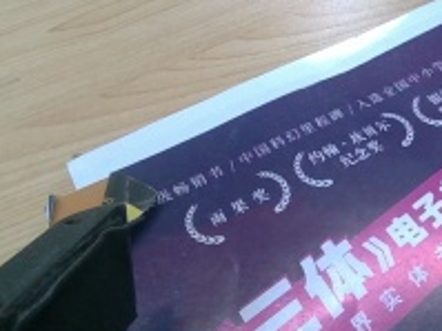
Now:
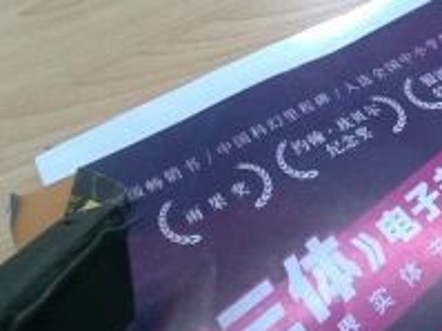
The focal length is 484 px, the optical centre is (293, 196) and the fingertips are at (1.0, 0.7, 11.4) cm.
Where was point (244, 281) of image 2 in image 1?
[264, 279]
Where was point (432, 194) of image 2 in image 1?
[437, 203]
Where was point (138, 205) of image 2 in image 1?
[167, 207]
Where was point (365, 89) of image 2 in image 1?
[376, 106]
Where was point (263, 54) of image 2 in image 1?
[280, 72]
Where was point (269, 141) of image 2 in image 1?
[288, 151]
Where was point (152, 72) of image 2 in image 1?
[174, 86]
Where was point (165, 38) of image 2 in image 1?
[186, 55]
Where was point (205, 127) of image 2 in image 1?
[227, 138]
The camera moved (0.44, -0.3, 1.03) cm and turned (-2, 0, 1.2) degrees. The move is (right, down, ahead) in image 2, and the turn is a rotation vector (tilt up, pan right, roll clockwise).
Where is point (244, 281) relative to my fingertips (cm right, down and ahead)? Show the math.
In image 1: (264, 279)
Lens distortion: small
With the camera's turn undone = (264, 279) rotated by (2, 0, -1.2) degrees = (266, 262)
Disparity in x = 266 − 244 = 22 px
Pixels from centre = 266 − 293 = -27 px
Depth = (focal length × move right − pixels from centre × move ahead) / disparity = (484 × 0.44 − (-27) × 1.03) / 22 = (212.96 − (-27.81)) / 22 = 240.77 / 22 = 10.9 cm
Right of the camera = (x − centre x) × depth / focal length = (244 − 293) × 10.9 / 484 = -1.1 cm
Down from the camera = (y − centre y) × depth / focal length = (281 − 196) × 10.9 / 484 = 1.9 cm
Offset = (right, down, depth) − fingertips = (-1.1, 1.9, 10.9) − (1.0, 0.7, 11.4) = (-2.1, 1.2, -0.5) cm
If I closed now, would that point be between the fingertips? maybe
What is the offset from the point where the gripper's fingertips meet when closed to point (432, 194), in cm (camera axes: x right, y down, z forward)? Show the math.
In image 1: (437, 203)
Lens distortion: small
With the camera's turn undone = (437, 203) rotated by (2, 0, -1.2) degrees = (437, 183)
Disparity in y = 183 − 194 = -11 px
Pixels from centre = 183 − 196 = -13 px
Depth = (focal length × move down − pixels from centre × move ahead) / disparity = (484 × (-0.3) − (-13) × 1.03) / (-11) = (-145.2 − (-13.39)) / (-11) = -131.81 / (-11) = 12.0 cm
Right of the camera = (x − centre x) × depth / focal length = (432 − 293) × 12.0 / 484 = 3.4 cm
Down from the camera = (y − centre y) × depth / focal length = (194 − 196) × 12.0 / 484 = 0.0 cm
Offset = (right, down, depth) − fingertips = (3.4, 0.0, 12.0) − (1.0, 0.7, 11.4) = (2.4, -0.7, 0.6) cm
If I closed now, would that point be between the fingertips? maybe
